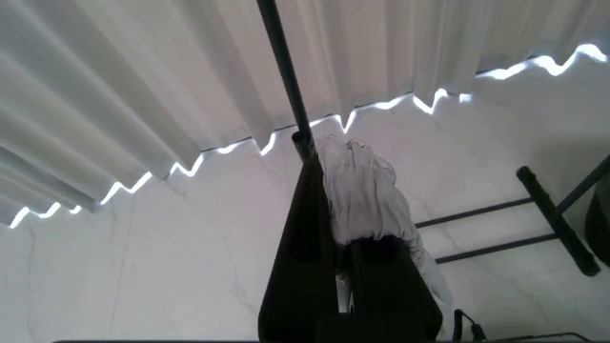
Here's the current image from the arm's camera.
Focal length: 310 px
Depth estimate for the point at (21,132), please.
about 1247 mm
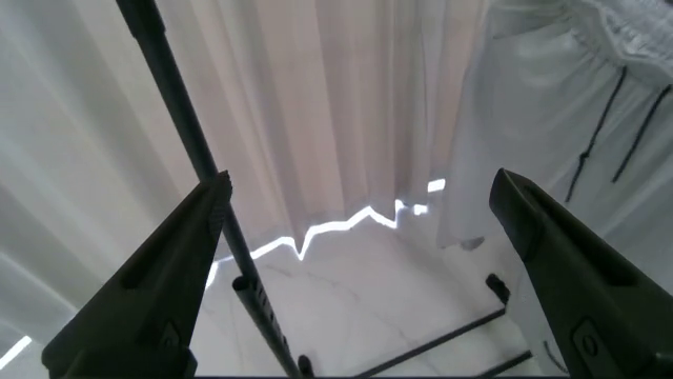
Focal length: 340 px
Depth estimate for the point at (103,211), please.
about 1059 mm
